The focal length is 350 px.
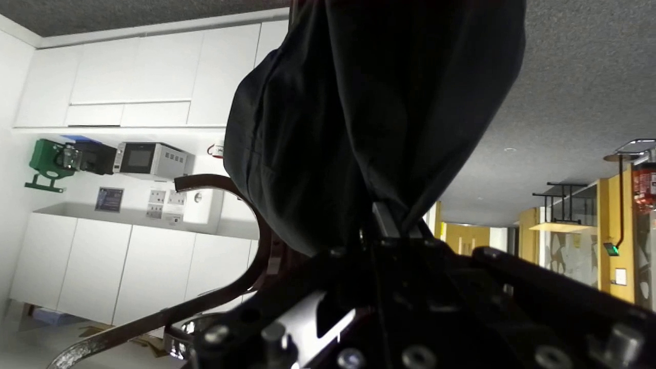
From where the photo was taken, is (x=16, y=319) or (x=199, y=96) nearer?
(x=199, y=96)

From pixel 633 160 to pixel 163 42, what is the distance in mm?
5462

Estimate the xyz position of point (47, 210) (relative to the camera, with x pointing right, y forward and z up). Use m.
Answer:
(-2.546, 3.244, -0.249)

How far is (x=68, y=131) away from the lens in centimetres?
272.5

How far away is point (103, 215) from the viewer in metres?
3.18

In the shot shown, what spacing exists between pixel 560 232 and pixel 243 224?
24.321ft

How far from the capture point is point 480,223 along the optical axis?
40.318ft

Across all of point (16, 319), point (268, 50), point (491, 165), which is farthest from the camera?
point (491, 165)

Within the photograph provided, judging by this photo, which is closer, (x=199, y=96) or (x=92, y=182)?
(x=199, y=96)

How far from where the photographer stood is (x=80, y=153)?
291.0 cm

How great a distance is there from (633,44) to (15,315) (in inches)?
200.21

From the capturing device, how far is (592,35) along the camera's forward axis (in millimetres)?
2246

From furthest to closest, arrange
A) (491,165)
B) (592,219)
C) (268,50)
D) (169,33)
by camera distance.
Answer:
(592,219), (491,165), (169,33), (268,50)

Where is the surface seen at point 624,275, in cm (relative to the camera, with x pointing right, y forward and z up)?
(398.5, 463.5, -120.9)

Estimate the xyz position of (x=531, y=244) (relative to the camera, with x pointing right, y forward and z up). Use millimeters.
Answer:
(5003, 8418, -1458)

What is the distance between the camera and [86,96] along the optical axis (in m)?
2.73

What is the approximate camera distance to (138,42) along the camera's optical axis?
8.690 feet

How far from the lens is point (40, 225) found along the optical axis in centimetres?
303.6

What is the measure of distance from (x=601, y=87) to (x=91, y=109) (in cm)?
403.6

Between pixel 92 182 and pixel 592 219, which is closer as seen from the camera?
pixel 92 182

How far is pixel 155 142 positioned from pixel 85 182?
125.7cm

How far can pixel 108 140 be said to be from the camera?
280.8cm

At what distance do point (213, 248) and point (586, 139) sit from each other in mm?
4180
